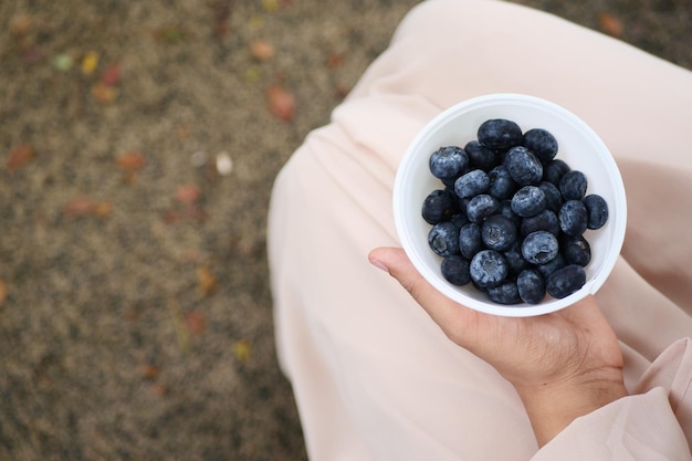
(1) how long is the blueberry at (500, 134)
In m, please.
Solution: Approximately 0.019 m.
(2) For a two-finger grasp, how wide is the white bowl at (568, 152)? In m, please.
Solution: Approximately 0.099 m.
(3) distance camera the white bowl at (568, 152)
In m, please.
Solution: Approximately 0.378 m.
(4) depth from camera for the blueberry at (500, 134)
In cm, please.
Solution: Approximately 36.3 cm.
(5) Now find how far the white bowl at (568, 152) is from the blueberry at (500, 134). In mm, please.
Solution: Approximately 37 mm.
